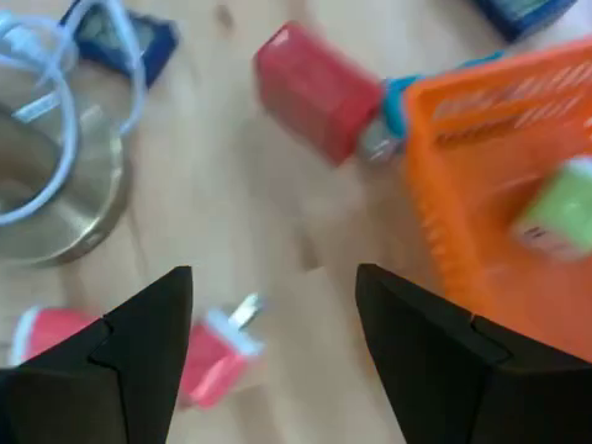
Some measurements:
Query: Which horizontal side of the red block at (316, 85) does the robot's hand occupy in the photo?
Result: left
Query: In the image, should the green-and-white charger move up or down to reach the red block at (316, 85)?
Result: up
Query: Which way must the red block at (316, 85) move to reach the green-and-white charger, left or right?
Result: right
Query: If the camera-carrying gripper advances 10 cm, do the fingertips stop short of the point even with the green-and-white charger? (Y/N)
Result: N
